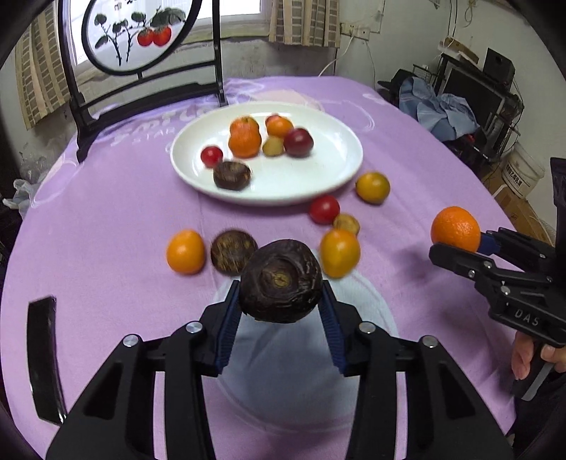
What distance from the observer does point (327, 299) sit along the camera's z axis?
99 millimetres

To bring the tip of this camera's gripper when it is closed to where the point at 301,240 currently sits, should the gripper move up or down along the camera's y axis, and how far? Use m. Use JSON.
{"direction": "up", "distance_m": 0.028}

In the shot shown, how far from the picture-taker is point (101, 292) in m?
0.16

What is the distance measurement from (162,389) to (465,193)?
480 mm

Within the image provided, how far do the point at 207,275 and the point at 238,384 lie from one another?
9.7cm

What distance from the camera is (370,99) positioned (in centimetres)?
44.5

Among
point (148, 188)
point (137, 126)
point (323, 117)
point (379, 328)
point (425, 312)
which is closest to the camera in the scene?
point (379, 328)

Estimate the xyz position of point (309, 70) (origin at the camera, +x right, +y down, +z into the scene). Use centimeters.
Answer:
(15.7, -87.3, 92.1)

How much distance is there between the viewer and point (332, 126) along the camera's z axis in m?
0.31

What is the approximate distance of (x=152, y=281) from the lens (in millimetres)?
175

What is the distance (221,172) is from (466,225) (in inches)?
9.13

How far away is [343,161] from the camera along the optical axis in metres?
0.27

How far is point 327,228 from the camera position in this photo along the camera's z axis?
0.22 metres

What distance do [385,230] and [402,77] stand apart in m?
1.13

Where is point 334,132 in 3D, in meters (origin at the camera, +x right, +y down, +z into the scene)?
(0.087, -0.159, 0.308)

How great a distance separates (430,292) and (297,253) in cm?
16.9

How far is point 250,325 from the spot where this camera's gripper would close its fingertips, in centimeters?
5.4

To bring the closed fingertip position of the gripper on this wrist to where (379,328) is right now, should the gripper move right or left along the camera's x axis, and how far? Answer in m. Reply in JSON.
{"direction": "right", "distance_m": 0.039}

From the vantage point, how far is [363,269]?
0.19 meters

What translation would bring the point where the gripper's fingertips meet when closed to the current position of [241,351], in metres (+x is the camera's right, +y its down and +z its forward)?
(-0.029, 0.056, 0.017)

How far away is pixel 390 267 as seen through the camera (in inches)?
7.69

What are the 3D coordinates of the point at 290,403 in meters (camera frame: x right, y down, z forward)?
(0.008, 0.125, 0.124)

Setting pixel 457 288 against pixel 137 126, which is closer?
pixel 457 288

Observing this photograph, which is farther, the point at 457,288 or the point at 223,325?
the point at 457,288

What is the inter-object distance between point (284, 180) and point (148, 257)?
0.574ft

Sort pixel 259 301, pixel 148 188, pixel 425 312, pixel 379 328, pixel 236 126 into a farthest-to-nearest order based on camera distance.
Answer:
pixel 236 126
pixel 148 188
pixel 425 312
pixel 259 301
pixel 379 328

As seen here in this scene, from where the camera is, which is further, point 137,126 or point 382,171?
point 137,126
